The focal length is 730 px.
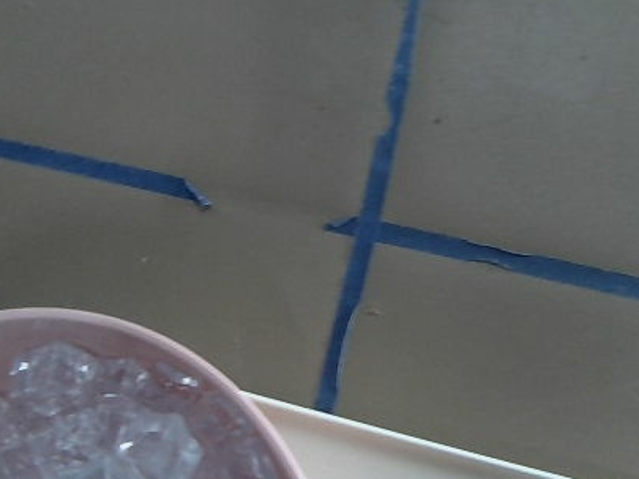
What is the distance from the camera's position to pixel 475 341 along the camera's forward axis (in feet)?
1.078

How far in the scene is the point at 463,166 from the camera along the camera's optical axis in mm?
342

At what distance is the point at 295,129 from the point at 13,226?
0.482 feet

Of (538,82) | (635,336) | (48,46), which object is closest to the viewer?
(635,336)

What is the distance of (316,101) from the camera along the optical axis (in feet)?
1.160

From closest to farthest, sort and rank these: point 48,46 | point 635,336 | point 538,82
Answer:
point 635,336 → point 538,82 → point 48,46

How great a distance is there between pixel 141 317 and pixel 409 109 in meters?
0.161

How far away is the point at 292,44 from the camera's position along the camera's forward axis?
35.9 centimetres

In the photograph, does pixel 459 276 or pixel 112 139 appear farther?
pixel 112 139

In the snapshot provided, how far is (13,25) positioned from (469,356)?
282 millimetres

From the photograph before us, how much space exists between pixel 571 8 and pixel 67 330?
0.270 meters

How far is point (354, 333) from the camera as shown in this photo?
0.334m

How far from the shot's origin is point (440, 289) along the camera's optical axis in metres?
0.334

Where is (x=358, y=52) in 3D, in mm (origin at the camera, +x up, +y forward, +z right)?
(91, 355, 19)

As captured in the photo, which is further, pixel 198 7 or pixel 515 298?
pixel 198 7

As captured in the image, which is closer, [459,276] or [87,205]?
[459,276]

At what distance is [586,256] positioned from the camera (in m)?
0.331

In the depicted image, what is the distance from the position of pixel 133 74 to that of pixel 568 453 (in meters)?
0.271

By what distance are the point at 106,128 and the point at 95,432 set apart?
0.510ft

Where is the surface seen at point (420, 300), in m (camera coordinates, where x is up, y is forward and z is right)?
(-0.028, 0.334, 0.046)

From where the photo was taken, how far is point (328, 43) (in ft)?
1.174

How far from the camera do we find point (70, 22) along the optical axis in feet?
1.221

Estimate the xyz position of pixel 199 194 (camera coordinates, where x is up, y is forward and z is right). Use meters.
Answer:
(0.022, 0.350, -0.058)
